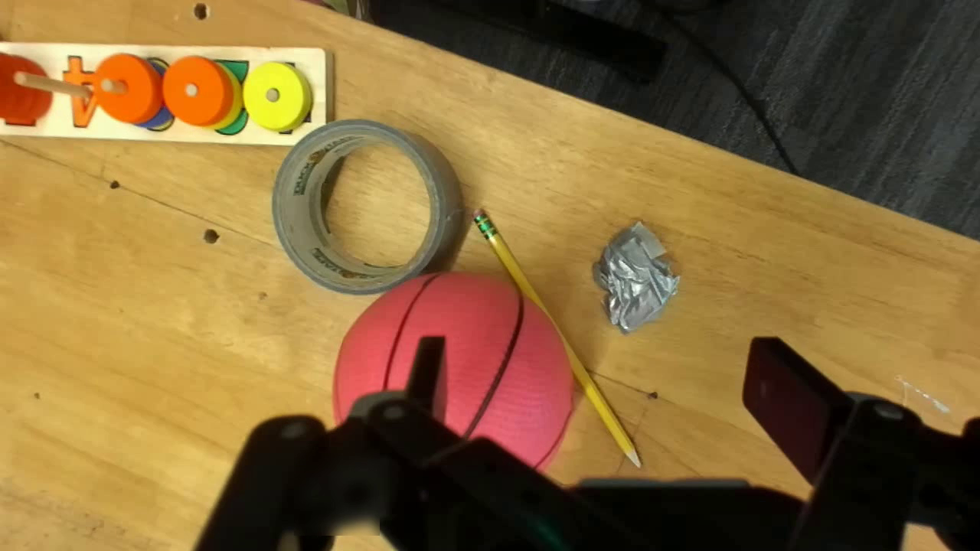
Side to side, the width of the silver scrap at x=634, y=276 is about 3.7 cm.
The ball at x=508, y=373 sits 23.7 cm from the camera.
